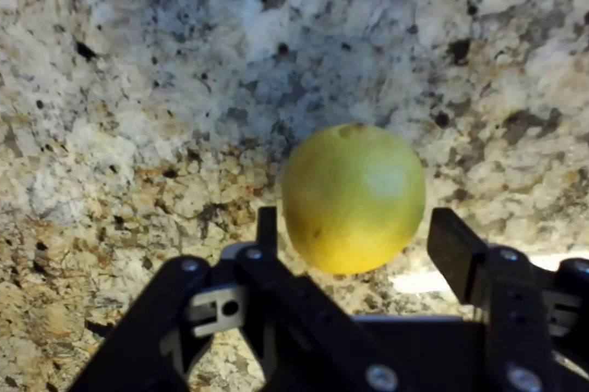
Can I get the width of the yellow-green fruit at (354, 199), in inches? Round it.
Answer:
I'd estimate 2 in.
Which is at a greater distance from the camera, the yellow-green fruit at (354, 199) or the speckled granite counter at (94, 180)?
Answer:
The speckled granite counter.
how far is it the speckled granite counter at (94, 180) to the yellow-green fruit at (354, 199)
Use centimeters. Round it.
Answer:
Close to 15 cm.
